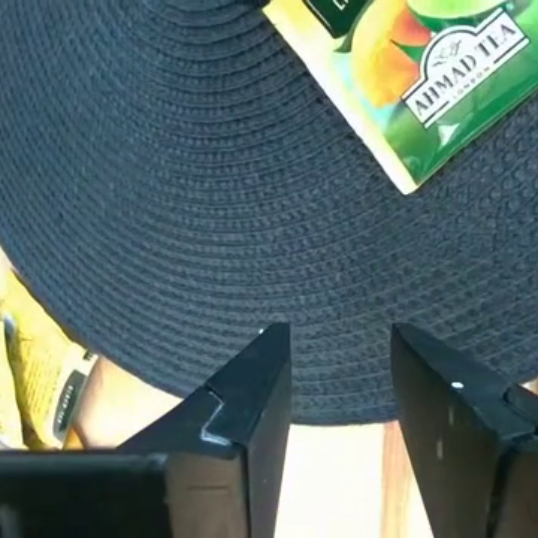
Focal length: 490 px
**Question:** To point the jaws dead-on at the packet near (x=423, y=66), how much should they move horizontally and vertically in the gripper's own frame in centimetres?
**Answer:** right 2.3 centimeters, up 6.0 centimeters

**Question:** Would the gripper still be short of the packet near (x=423, y=66) after advancing 9 centimeters in the direction it points?
**Answer:** no

